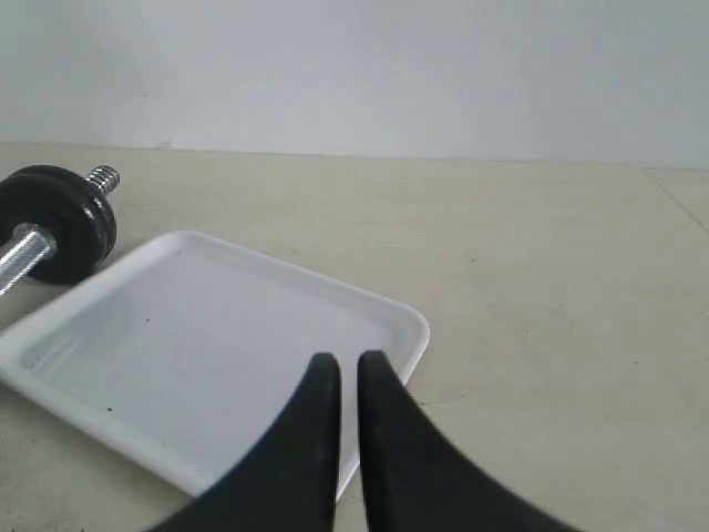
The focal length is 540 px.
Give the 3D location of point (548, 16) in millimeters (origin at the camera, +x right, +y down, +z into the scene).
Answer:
(204, -235, 573)

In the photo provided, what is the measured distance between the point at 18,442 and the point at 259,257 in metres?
0.214

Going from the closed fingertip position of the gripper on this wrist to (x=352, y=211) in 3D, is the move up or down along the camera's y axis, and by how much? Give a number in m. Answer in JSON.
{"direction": "up", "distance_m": 0.064}

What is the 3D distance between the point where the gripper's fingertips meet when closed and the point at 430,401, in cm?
23.9

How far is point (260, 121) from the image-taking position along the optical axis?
0.651 meters

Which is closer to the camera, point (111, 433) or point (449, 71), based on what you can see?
point (111, 433)

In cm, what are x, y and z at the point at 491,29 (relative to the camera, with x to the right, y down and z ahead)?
(14.7, -22.6, 58.2)

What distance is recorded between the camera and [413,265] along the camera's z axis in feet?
1.552

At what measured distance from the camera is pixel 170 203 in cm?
55.9

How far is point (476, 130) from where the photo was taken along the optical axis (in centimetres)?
64.9

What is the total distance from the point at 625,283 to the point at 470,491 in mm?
447

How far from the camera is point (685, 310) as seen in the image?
1.414 feet

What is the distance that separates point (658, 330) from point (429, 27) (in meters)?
0.371

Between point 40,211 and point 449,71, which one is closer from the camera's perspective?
point 40,211

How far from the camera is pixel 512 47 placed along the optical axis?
0.592 m

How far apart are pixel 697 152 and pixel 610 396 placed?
1.448ft

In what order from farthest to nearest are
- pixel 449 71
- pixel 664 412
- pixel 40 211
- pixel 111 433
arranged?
pixel 449 71 → pixel 40 211 → pixel 664 412 → pixel 111 433

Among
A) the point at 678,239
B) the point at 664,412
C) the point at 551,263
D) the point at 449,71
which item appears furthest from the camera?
the point at 449,71

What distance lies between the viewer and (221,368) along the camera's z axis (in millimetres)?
363

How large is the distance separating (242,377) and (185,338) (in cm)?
5.8

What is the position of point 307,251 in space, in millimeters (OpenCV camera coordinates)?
(-40, 8, 489)

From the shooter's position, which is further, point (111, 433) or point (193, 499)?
point (111, 433)

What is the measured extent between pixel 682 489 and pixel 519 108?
44.1 centimetres

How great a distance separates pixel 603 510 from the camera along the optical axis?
286 millimetres

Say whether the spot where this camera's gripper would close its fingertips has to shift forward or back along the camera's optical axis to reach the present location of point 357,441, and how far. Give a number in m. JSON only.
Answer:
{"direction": "forward", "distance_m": 0.198}

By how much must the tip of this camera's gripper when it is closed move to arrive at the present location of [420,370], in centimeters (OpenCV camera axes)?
(4.6, 5.4, 24.7)

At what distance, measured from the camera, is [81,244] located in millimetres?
415
